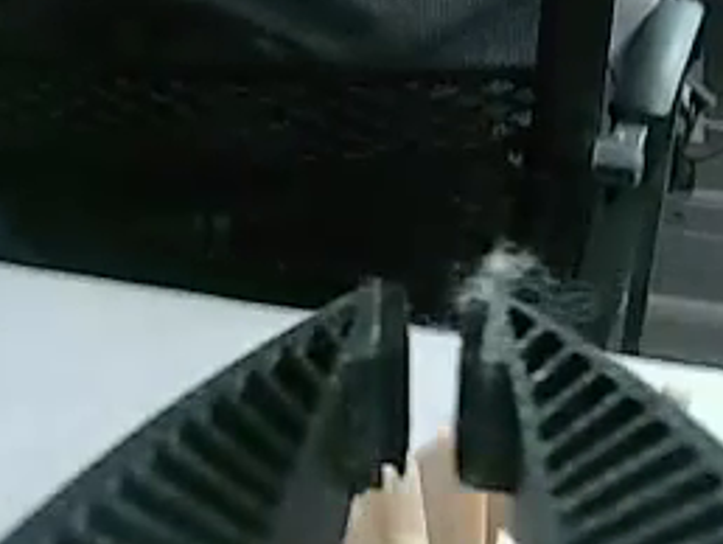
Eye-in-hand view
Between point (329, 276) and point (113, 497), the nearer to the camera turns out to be point (113, 497).
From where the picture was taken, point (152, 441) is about 4.2 in away.
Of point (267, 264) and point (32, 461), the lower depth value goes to point (32, 461).
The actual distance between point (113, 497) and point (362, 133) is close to 24.5 in.
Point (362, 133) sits 28.2 in from the camera.
